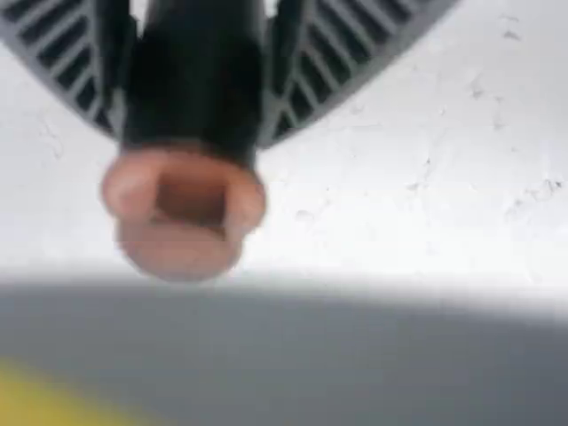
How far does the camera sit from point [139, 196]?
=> About 9.5 centimetres from the camera.
